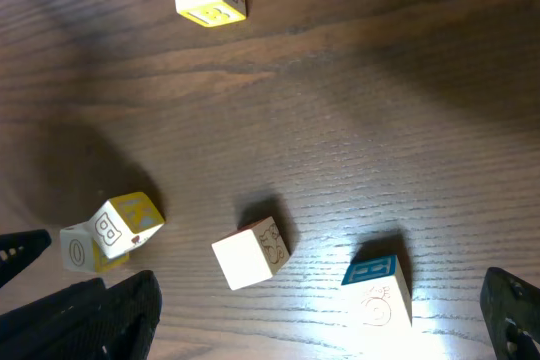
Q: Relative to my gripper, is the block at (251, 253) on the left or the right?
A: left
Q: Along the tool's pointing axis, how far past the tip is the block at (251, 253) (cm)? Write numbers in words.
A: eight centimetres
